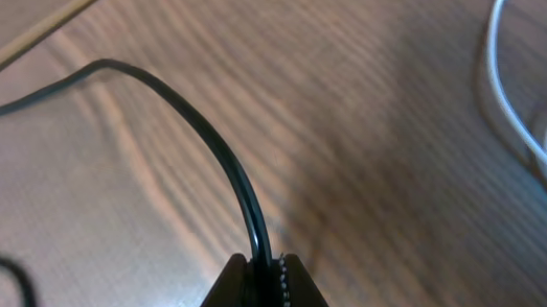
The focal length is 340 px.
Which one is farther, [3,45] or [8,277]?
[3,45]

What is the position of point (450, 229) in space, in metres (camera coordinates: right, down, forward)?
(0.081, 0.035, 0.157)

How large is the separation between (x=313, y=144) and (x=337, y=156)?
0.043 feet

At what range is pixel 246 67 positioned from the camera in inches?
7.13

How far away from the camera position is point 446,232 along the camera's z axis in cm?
15.7

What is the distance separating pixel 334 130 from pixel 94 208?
126mm

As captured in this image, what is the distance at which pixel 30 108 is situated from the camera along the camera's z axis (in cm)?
18.3

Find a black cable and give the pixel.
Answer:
(211, 144)

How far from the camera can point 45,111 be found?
18.2cm

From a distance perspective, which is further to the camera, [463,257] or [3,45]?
[3,45]

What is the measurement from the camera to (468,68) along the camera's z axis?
175 mm

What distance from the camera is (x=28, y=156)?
176 millimetres

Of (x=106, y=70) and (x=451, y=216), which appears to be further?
(x=106, y=70)

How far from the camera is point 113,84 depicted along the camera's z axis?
183 millimetres

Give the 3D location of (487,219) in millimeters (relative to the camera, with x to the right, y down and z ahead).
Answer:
(98, 31, 157)

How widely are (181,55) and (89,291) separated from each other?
128mm

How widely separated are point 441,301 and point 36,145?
0.21 metres

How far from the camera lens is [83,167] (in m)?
0.17
